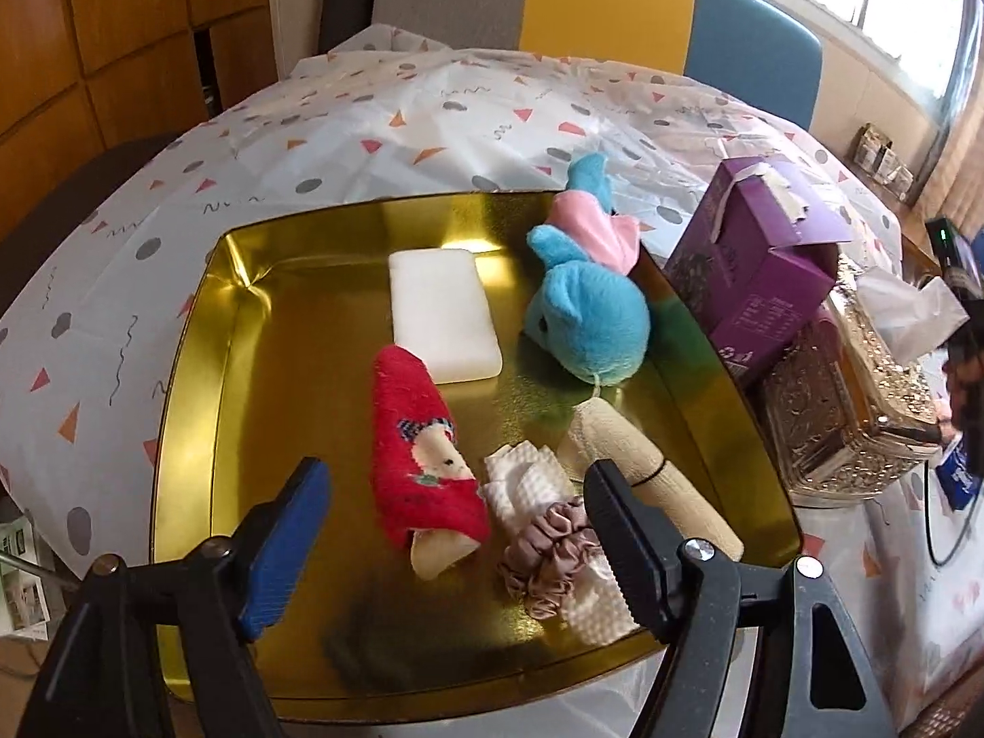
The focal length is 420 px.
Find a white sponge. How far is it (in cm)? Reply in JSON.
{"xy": [443, 314], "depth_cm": 24.1}
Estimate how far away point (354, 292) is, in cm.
28.4
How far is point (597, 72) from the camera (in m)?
0.715
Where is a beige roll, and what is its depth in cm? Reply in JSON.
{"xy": [650, 487], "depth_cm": 16.2}
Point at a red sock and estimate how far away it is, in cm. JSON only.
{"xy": [421, 446], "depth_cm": 17.6}
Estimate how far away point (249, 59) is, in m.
0.988
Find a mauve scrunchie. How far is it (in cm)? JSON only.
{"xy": [549, 556], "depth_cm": 14.7}
